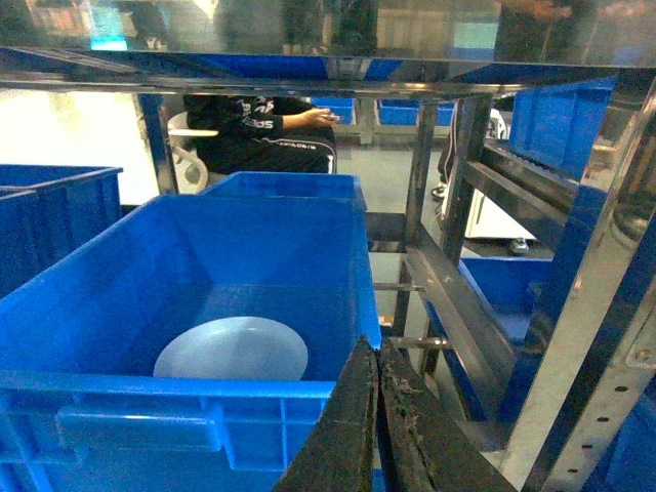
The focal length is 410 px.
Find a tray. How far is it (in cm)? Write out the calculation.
Location: (231, 349)
Edges: (166, 347), (307, 349)
Size in pixels = sqrt((307 - 166)^2 + (349 - 347)^2) = 141 px
Physical size ≈ 18.1 cm
Depth = focal length * physical size / size in pixels = 410 * 18.1 / 141 = 52.6 cm
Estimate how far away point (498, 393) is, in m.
0.539
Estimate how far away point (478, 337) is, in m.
0.649
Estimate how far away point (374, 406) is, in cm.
8.1
